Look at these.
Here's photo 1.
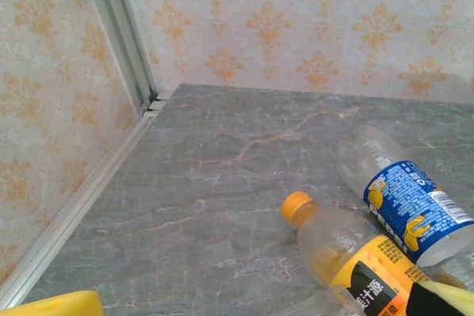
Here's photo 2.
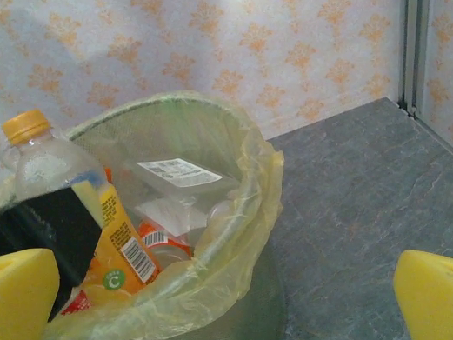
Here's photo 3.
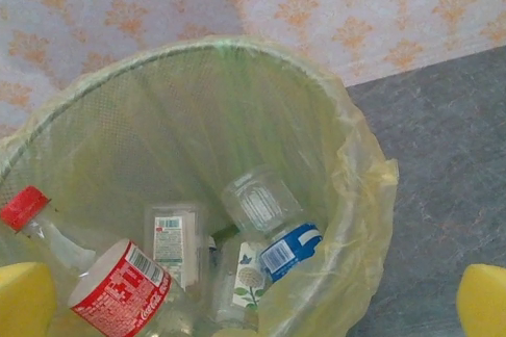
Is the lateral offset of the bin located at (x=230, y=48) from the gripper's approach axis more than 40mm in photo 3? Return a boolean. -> false
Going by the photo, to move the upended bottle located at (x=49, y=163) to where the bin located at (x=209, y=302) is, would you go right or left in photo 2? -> right
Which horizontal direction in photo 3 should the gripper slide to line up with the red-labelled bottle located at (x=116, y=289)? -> left
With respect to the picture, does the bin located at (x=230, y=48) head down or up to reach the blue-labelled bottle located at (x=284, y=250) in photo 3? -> down
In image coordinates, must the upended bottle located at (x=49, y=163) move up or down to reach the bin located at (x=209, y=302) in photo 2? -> down
